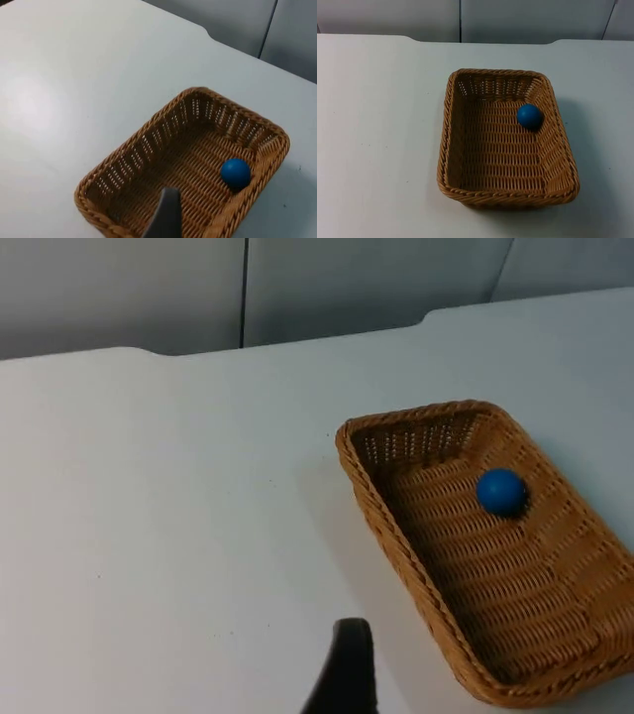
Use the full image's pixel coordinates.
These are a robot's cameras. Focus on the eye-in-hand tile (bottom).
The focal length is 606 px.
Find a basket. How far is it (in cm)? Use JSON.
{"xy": [402, 555], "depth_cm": 49.2}
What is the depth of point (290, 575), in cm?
53.5
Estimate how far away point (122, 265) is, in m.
0.671
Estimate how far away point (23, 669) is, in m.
0.447
